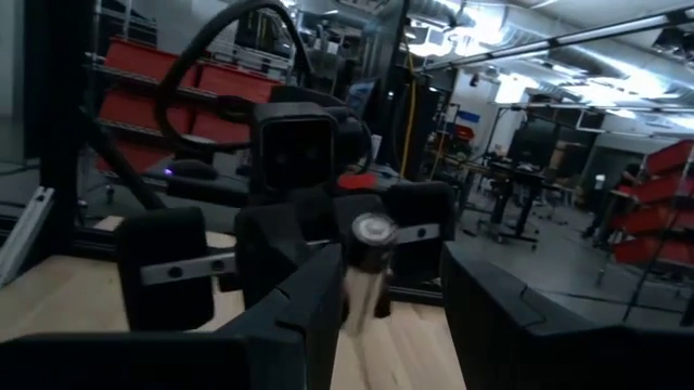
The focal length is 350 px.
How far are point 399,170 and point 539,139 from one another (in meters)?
3.900

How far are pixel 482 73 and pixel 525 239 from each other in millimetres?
2433

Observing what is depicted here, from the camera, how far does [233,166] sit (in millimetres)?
1105

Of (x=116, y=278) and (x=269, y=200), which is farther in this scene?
(x=116, y=278)

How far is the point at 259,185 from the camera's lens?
20.9cm

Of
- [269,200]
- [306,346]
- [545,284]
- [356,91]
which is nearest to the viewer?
[306,346]

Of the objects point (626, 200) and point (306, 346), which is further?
point (626, 200)

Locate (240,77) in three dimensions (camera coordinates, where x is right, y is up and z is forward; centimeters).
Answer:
(-73.5, 79.5, 235.0)

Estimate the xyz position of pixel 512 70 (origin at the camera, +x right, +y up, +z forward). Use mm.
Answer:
(2278, 1768, 4944)

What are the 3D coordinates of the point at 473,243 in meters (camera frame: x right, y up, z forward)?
(1.357, -0.516, 3.900)

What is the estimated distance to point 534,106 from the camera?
16.212ft

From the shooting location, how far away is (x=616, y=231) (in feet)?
13.264

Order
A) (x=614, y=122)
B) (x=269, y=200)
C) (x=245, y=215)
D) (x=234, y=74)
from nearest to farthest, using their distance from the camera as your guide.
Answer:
(x=245, y=215) → (x=269, y=200) → (x=234, y=74) → (x=614, y=122)

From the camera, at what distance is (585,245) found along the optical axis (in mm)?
4544

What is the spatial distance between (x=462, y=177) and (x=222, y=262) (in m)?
4.907

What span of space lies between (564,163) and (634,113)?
1026 mm

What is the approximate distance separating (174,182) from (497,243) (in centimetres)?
391.1

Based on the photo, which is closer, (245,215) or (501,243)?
(245,215)

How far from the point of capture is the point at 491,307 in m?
0.069

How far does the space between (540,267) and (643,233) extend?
37.79 inches

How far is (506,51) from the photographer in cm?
413.6

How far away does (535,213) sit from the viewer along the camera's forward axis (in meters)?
4.994

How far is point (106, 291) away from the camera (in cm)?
49.7
